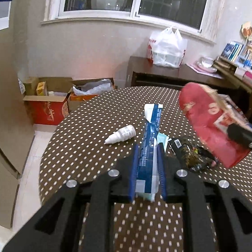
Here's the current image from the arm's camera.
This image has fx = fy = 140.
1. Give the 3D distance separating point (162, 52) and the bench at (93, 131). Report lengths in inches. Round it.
32 inches
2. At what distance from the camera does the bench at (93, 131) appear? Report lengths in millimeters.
272 millimeters
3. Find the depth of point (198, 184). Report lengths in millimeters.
65 millimeters
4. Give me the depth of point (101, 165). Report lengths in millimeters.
216 millimeters
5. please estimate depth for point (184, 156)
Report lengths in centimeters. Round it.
22 centimeters
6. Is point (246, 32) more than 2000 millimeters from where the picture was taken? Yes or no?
no
